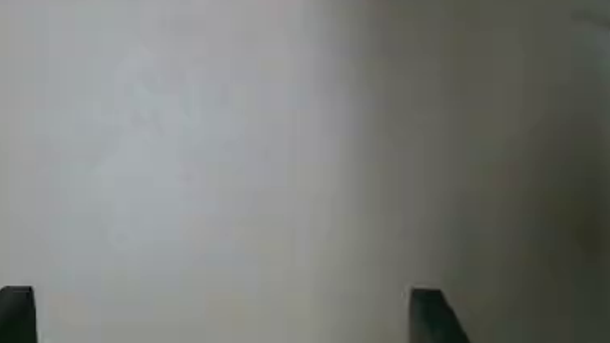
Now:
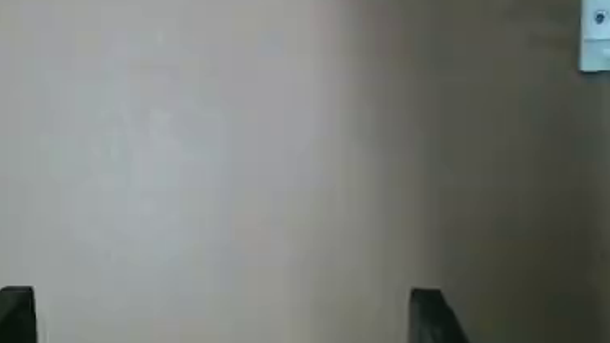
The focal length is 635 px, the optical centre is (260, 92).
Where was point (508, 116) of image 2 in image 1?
[546, 93]
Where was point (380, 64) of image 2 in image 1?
[419, 36]
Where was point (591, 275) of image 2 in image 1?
out of view
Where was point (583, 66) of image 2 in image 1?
out of view
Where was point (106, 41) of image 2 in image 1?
[140, 5]
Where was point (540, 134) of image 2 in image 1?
[578, 112]
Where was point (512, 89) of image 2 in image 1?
[552, 64]
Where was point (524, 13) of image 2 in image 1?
out of view
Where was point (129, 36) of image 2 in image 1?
[164, 1]
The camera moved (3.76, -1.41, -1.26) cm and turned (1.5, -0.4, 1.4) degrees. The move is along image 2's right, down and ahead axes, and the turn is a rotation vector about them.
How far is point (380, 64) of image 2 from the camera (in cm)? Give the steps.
In image 1: (419, 36)
Lens distortion: small
With the camera's turn undone = (419, 36) rotated by (-1.5, 0.4, -1.4) degrees = (422, 49)
Shift in x = 422 − 380 = 42 px
Pixels from centre = 422 − 260 = 162 px
Depth = (focal length × move right − pixels from centre × move ahead) ÷ shift = (635 × 3.76 − 162 × (-1.26)) ÷ 42 = (2387.6 − (-204.12)) ÷ 42 = 2591.72 ÷ 42 = 61.7 cm
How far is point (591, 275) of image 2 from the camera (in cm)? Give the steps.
In image 1: out of view, so can't triangulate
Depth by eye ≈ 64.1 cm
